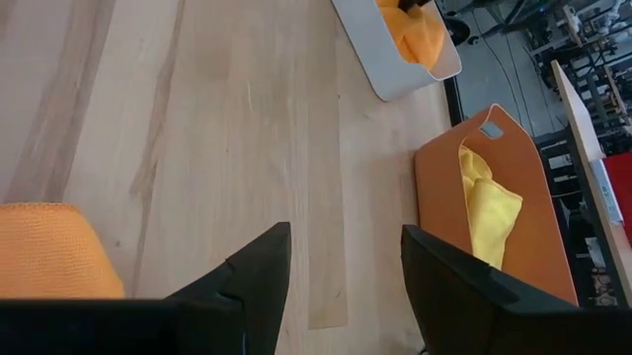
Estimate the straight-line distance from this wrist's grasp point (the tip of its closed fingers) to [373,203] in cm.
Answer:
27.1

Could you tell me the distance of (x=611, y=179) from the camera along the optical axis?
150.7cm

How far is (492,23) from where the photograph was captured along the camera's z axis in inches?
141.23

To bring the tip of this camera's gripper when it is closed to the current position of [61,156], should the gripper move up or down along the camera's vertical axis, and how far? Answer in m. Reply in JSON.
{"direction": "up", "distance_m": 0.032}

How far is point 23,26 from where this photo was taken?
0.636 ft

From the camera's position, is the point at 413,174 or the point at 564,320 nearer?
the point at 564,320

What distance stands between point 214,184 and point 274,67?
14.6cm

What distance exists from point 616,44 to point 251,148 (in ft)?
15.784

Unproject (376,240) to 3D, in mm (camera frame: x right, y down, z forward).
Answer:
(66, 68, 361)

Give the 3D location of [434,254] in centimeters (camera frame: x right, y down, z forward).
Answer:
(2.9, 1.9, 8.1)

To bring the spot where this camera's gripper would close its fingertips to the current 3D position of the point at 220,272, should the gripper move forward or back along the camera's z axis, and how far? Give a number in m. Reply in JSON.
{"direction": "back", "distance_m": 0.041}

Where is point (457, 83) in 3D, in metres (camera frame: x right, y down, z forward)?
(0.274, -0.188, 0.625)

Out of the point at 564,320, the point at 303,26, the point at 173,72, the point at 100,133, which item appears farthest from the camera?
the point at 303,26

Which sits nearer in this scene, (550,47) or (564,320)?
(564,320)

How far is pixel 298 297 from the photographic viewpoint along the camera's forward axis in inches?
10.72

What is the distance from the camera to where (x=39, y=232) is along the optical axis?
15.8 cm

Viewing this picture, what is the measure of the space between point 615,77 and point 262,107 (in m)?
4.603

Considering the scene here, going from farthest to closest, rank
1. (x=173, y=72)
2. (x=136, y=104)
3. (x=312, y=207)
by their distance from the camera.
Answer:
1. (x=312, y=207)
2. (x=173, y=72)
3. (x=136, y=104)

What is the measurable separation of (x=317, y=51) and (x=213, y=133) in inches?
7.34

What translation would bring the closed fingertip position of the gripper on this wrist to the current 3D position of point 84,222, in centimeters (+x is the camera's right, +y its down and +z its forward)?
(-13.9, 0.5, 6.5)

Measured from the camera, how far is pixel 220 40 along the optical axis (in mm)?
290

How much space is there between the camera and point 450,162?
1.335 ft

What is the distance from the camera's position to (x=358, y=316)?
12.28 inches

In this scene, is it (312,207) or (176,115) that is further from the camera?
(312,207)

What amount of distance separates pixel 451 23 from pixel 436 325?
746 millimetres

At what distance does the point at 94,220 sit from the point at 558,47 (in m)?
5.129

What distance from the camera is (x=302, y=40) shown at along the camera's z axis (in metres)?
0.368
